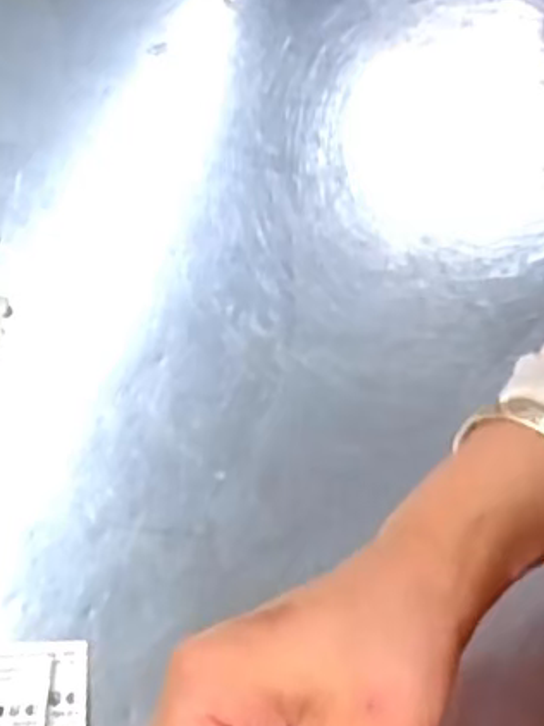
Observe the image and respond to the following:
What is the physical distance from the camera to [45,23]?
583 millimetres

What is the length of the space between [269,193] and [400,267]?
86 mm

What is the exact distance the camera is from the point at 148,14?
1.952 ft

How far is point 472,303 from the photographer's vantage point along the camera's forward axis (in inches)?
20.34

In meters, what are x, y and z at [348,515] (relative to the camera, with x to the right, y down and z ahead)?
(0.036, 0.072, 0.461)

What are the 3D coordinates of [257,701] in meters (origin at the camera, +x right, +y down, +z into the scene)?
(-0.004, 0.092, 0.265)

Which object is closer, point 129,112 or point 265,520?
point 265,520

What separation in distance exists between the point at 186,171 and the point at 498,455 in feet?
0.970

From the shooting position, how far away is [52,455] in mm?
454

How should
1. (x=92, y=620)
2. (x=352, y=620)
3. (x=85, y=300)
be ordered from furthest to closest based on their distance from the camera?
(x=85, y=300), (x=92, y=620), (x=352, y=620)

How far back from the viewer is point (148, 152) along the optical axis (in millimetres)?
549

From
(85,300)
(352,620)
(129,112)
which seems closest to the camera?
(352,620)

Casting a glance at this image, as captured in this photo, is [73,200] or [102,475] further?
[73,200]

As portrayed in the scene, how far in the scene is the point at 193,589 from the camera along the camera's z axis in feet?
1.418

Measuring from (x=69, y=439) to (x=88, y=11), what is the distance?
0.938 feet

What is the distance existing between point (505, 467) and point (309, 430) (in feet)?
0.594

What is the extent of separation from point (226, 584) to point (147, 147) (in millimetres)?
258

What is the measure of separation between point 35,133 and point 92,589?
0.268m

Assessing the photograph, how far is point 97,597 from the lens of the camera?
1.394 feet

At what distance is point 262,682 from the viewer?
26.5 cm

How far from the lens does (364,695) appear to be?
260 mm

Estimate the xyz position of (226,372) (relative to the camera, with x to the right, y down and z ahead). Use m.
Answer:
(-0.023, 0.005, 0.490)

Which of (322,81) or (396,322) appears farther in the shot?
(322,81)
